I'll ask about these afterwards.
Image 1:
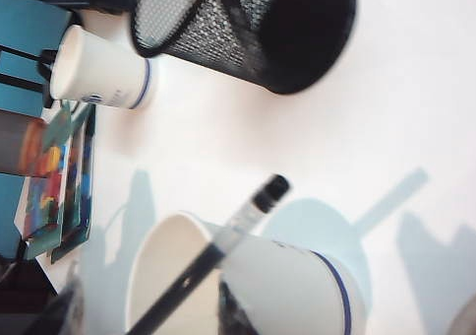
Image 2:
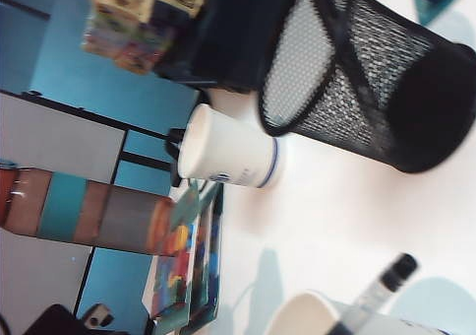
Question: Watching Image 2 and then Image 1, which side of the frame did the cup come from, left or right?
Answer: right

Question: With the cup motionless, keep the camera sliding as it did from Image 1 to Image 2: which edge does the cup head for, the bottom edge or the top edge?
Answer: the bottom edge

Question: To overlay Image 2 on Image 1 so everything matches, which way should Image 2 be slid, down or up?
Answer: up

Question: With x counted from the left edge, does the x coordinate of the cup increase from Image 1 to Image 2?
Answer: yes

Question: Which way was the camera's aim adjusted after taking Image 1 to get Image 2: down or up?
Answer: up

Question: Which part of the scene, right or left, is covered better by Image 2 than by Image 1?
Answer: left

